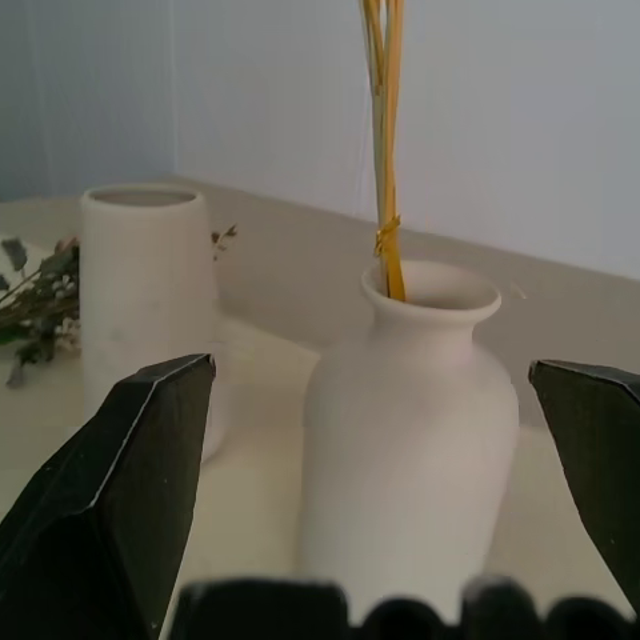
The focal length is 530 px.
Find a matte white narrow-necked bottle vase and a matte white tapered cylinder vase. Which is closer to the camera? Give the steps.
Matte white narrow-necked bottle vase: pixel (408, 439), depth: about 17.0 cm
Matte white tapered cylinder vase: pixel (148, 300), depth: about 24.4 cm
Depths: 17.0 < 24.4
Answer: matte white narrow-necked bottle vase
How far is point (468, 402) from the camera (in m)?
0.170
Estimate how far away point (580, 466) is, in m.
0.087
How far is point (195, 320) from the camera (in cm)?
26.3
